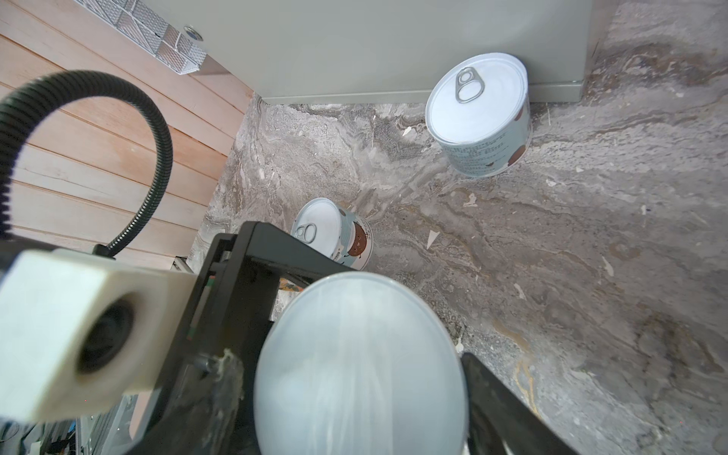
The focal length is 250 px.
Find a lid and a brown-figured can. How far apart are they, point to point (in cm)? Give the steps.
Lid: at (358, 366), depth ≈ 8.8 cm
Brown-figured can: at (338, 232), depth ≈ 25.2 cm
Difference in the image plane ≈ 4.0 cm
Depth difference = 25.2 - 8.8 = 16.4 cm
Total distance = sqrt(difference in the image plane^2 + depth difference^2) = sqrt(4.0^2 + 16.4^2) = 16.9 cm
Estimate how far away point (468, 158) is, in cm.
21.7
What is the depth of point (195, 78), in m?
0.600
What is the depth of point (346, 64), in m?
0.304
